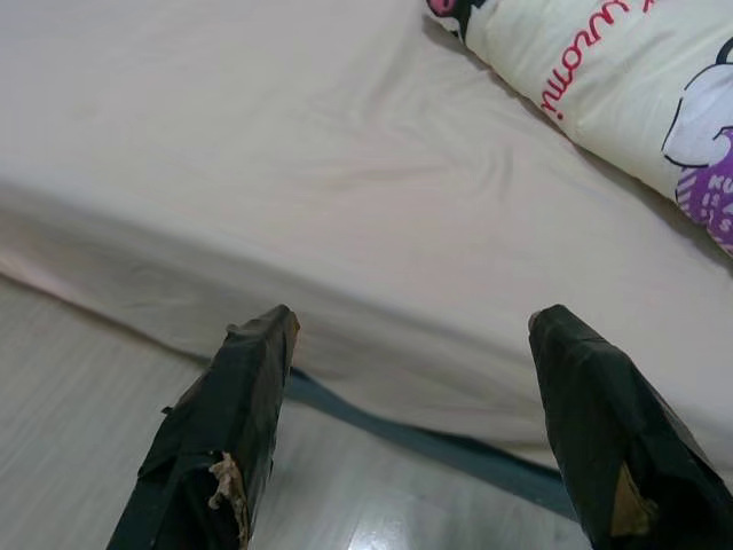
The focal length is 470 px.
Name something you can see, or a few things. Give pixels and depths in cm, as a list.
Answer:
- quilt (619, 103): 38.1 cm

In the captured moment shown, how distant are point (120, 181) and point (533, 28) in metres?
0.432

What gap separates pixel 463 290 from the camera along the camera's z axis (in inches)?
14.62

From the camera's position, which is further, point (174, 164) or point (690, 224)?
point (174, 164)

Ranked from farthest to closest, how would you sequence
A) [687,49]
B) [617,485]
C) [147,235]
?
[147,235] > [687,49] > [617,485]

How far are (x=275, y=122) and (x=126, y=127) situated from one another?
171mm

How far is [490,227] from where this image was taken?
1.308 ft

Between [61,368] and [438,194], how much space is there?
0.807 meters

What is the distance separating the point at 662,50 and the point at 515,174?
14.2 cm

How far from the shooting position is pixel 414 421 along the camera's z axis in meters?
0.496

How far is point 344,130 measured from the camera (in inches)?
19.06

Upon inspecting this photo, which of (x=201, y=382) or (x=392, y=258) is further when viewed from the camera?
(x=392, y=258)

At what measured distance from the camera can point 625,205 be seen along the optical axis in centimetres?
39.3

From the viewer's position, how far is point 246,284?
0.452 metres

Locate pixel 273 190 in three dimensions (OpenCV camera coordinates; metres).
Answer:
(-0.088, -0.076, 0.447)

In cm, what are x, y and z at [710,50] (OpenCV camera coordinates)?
(26.0, -16.4, 34.7)

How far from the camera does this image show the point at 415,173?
0.440m

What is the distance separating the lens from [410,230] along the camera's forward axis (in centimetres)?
40.7
